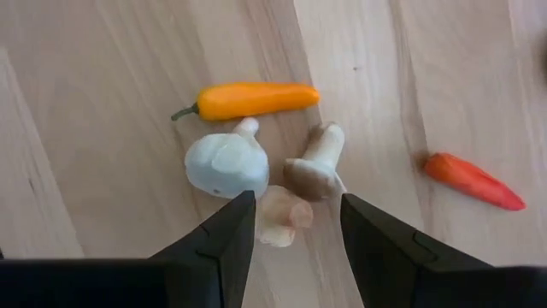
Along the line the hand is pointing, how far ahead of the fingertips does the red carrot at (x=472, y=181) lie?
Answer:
1.7 cm
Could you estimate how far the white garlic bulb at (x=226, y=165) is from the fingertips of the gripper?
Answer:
3.3 cm
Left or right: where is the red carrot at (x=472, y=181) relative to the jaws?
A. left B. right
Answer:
B
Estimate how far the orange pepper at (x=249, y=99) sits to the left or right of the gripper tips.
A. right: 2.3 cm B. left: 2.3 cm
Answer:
B
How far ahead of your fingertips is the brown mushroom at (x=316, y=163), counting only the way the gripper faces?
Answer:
1.3 cm
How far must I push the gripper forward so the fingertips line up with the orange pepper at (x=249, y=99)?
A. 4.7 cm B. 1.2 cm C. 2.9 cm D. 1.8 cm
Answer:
C
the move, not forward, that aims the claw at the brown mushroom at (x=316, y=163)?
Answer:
right: 0.6 cm, up: 1.1 cm
